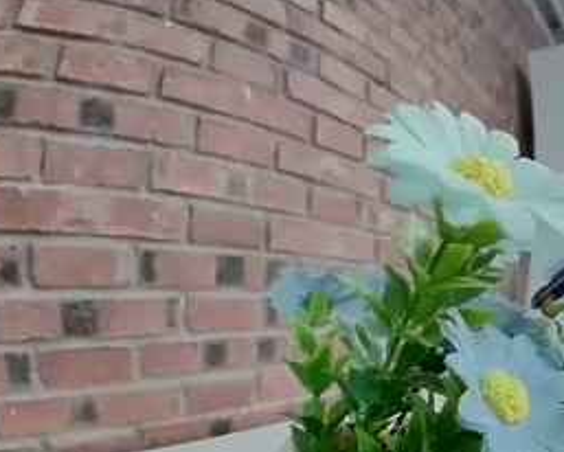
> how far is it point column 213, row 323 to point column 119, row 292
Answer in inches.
I get 5.2 inches.
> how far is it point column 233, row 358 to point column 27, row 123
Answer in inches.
I get 15.3 inches.
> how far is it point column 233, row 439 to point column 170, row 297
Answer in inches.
I get 8.6 inches.
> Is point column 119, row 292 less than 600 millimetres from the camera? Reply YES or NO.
YES
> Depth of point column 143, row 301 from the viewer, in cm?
I'd say 37.1 centimetres.
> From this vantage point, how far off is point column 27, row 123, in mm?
Close to 312 millimetres.
